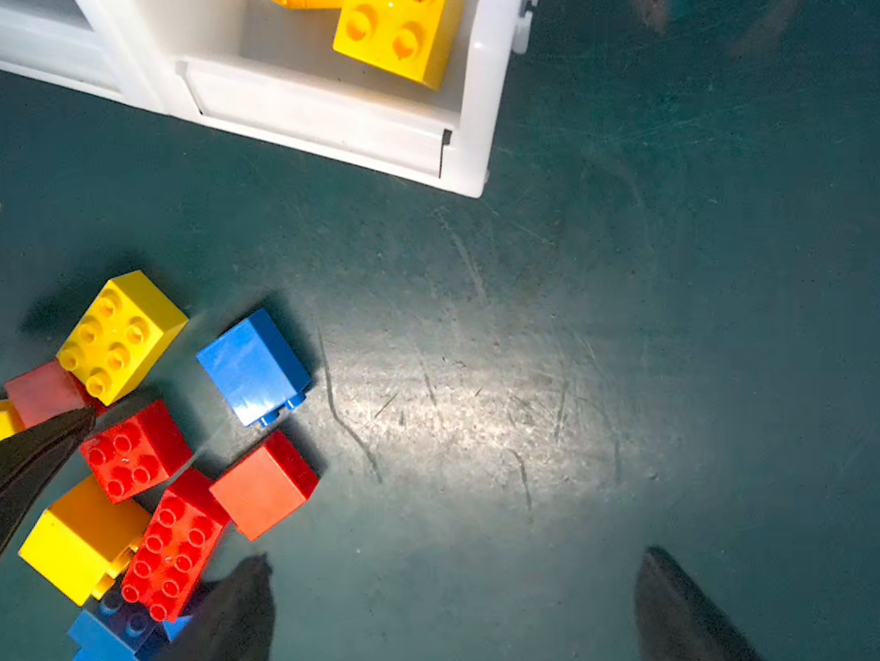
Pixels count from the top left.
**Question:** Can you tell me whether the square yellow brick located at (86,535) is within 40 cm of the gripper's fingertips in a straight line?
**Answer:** yes

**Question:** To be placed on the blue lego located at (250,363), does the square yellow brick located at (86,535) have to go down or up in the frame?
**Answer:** up

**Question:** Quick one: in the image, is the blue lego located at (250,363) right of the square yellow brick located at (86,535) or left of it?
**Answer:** right

